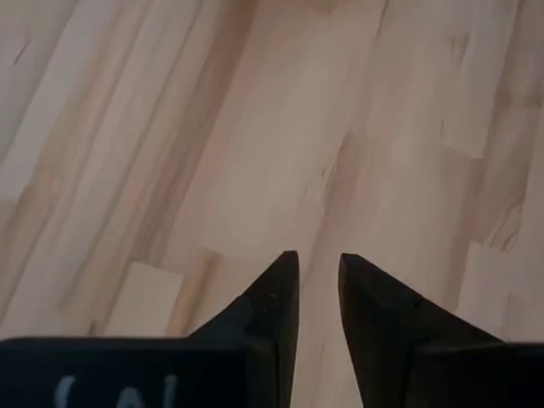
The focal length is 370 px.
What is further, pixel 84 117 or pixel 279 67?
pixel 279 67

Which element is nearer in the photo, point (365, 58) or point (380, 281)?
point (380, 281)

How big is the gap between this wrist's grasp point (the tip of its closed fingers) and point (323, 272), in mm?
200

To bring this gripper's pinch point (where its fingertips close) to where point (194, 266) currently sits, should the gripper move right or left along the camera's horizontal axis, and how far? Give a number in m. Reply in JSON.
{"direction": "left", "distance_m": 0.077}

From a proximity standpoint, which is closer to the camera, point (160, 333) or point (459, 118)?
point (160, 333)

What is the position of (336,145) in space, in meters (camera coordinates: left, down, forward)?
(-0.057, -0.052, 0.324)

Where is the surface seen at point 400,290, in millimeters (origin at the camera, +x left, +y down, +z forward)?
(-28, 19, 77)

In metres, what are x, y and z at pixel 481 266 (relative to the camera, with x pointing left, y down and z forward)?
(-0.189, 0.057, 0.320)

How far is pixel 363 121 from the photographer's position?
0.33 meters

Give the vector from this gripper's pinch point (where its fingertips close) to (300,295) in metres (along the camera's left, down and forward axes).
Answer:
(-0.008, 0.054, 0.190)

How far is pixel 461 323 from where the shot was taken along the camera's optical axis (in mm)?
63

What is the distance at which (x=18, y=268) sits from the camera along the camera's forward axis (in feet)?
0.91

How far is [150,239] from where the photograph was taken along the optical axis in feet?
0.96

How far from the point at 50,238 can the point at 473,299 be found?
352 mm

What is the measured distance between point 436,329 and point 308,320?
0.25 meters

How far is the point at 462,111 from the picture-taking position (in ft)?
1.13

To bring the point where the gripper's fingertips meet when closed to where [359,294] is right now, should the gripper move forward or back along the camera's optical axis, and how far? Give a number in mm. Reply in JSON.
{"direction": "back", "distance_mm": 27}

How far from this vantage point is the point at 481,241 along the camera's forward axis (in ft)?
1.06

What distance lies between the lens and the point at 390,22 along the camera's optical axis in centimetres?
35.1

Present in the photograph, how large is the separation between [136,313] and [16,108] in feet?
0.61

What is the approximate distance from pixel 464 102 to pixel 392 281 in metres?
0.33

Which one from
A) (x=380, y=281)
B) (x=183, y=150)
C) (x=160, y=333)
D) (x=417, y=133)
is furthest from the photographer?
(x=417, y=133)

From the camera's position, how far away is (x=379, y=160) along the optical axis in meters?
0.33

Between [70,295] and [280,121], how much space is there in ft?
0.70

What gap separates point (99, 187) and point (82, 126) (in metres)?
0.05

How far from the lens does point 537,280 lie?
0.33 m

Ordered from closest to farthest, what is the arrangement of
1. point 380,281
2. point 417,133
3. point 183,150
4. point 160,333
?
point 380,281
point 160,333
point 183,150
point 417,133
